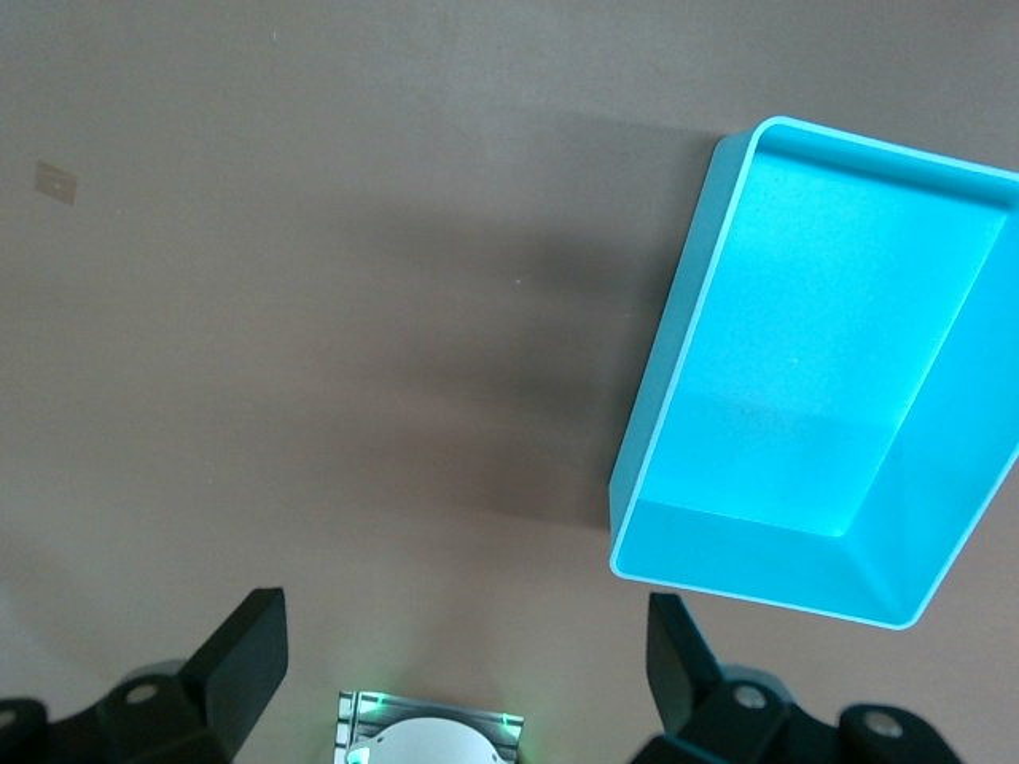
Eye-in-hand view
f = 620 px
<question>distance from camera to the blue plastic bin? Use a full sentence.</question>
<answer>The depth of the blue plastic bin is 505 mm.</answer>
